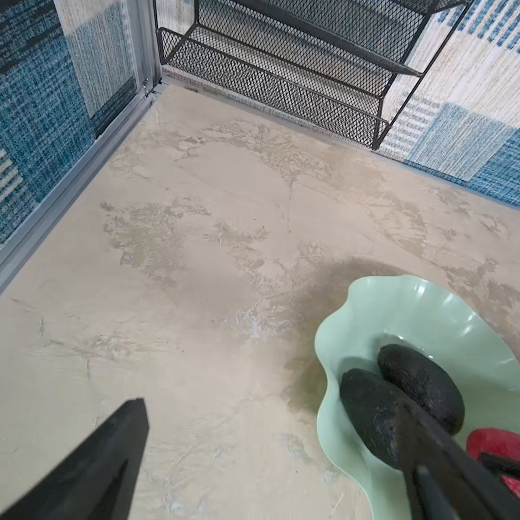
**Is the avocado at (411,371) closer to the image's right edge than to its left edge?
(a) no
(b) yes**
b

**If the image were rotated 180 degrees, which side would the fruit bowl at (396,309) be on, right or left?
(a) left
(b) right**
a

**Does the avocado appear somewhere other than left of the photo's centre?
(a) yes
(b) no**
a

